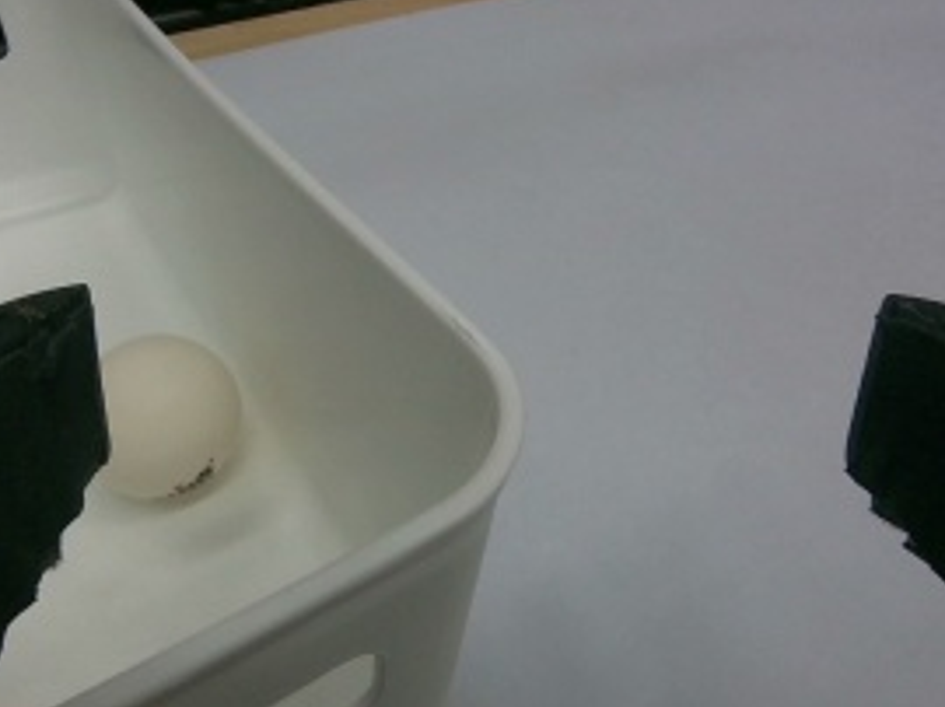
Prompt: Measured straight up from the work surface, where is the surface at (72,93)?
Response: Roughly 4.0 centimetres.

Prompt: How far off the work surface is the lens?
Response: Roughly 16.8 centimetres.

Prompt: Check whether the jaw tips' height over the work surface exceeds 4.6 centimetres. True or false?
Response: True.

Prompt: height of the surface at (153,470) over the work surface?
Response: Roughly 1.9 centimetres.

